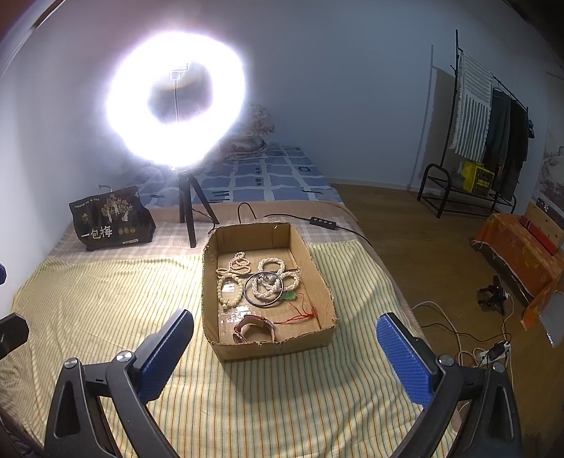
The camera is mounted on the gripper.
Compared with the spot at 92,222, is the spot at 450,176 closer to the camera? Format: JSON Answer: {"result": false}
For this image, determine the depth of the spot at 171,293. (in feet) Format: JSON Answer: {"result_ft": 1.2}
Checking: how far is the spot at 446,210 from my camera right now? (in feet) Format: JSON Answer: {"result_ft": 5.3}
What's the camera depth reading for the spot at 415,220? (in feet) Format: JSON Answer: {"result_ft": 4.7}
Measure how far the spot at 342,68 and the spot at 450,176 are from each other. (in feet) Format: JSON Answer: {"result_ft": 3.9}
